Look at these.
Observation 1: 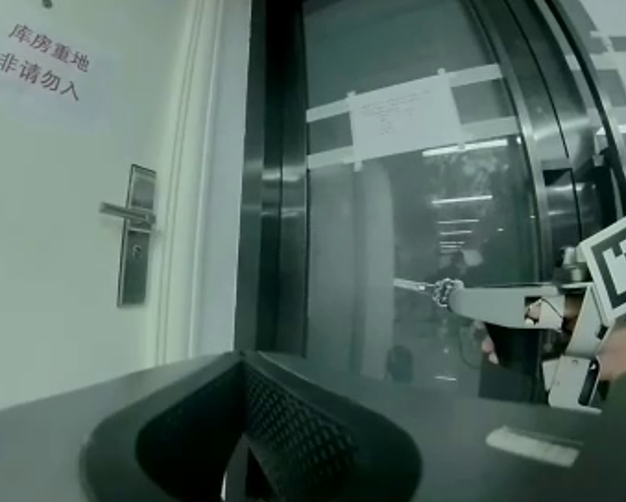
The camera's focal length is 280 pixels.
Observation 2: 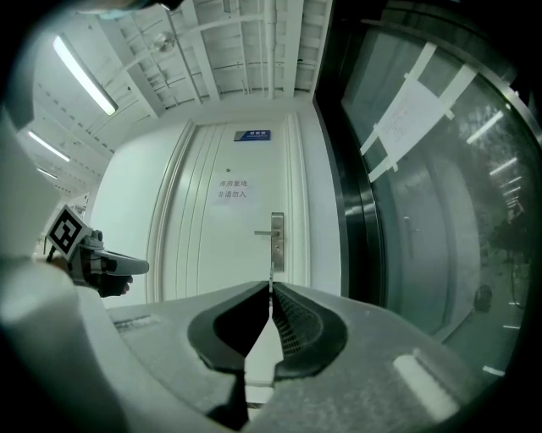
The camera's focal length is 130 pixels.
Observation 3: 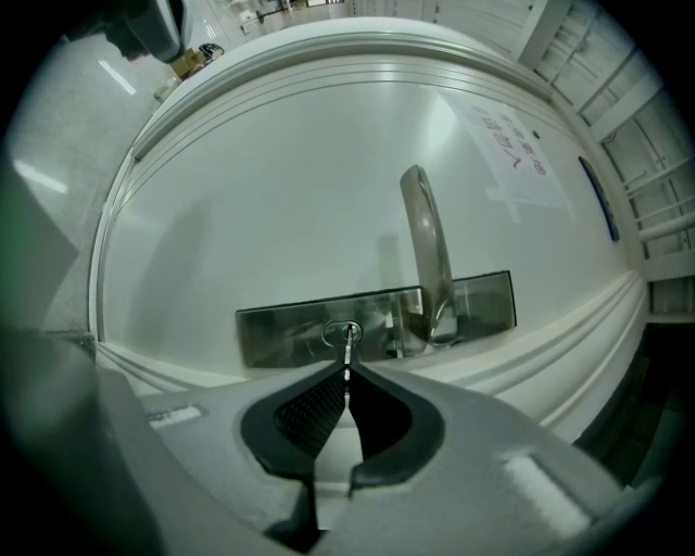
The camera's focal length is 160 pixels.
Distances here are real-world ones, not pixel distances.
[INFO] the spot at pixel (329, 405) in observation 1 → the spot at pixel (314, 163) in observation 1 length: 91.9 centimetres
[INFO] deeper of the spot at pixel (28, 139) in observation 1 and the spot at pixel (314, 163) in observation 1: the spot at pixel (314, 163) in observation 1
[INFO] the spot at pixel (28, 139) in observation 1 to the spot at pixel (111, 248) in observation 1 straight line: 28.6 centimetres
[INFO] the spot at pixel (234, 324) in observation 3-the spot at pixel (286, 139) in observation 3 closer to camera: the spot at pixel (234, 324) in observation 3
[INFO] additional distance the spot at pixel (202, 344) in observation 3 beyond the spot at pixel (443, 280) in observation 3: 6.6 centimetres
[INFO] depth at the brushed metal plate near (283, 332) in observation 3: 15.6 centimetres
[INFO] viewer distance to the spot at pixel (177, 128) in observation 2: 94.1 centimetres
